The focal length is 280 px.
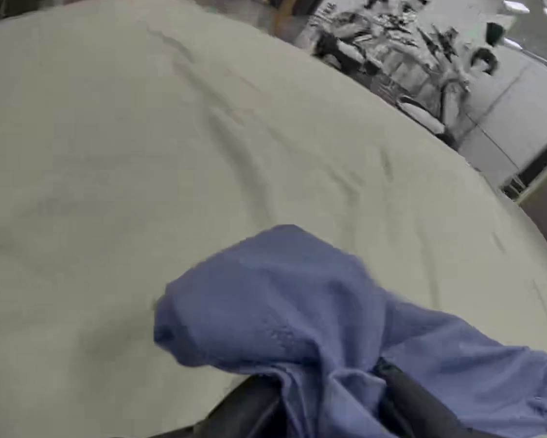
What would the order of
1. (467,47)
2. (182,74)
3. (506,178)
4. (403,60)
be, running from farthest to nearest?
(403,60), (506,178), (467,47), (182,74)

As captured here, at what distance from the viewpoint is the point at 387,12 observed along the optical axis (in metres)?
2.773

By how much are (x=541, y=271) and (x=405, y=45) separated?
14.112 ft

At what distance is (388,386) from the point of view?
7.0 centimetres

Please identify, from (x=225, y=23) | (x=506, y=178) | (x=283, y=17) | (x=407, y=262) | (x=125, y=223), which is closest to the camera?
(x=125, y=223)

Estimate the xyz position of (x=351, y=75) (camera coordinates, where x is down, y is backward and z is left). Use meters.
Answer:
(-1.982, -3.371, -0.977)

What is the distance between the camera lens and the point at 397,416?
60mm

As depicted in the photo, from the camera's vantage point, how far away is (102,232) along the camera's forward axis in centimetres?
17.0

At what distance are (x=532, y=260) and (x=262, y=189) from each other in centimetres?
82.7

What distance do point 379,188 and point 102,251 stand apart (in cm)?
33.9

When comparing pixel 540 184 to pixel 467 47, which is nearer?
pixel 540 184

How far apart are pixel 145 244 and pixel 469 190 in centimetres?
81.1

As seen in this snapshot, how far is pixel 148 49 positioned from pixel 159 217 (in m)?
0.363

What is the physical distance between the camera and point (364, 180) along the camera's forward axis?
0.364 meters

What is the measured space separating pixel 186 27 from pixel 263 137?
18.56 inches

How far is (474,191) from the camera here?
0.688 metres

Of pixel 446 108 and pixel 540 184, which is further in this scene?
pixel 446 108

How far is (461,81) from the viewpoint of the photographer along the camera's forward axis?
1862 mm

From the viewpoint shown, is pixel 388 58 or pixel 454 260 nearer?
pixel 454 260

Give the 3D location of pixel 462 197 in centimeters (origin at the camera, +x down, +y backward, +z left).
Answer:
(-5.7, -55.7, -44.8)

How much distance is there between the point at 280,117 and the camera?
1.271 feet

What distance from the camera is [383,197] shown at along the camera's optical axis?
35.6 centimetres

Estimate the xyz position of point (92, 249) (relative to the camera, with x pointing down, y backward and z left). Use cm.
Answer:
(1.8, -15.9, 12.0)
